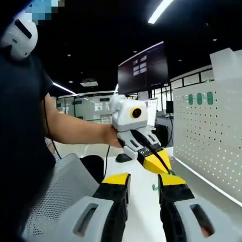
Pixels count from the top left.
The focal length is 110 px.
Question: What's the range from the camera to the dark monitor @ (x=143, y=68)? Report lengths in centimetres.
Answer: It's roughly 74.3cm from the lens.

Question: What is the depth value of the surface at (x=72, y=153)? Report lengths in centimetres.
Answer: Maybe 31.7cm.

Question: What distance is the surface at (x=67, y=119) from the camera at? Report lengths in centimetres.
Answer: That's 30.8cm.

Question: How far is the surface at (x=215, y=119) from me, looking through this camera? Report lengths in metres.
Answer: About 0.233m.

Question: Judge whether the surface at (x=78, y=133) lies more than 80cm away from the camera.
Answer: Nope

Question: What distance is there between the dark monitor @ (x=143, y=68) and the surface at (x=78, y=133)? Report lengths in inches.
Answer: The distance is about 27.2in.

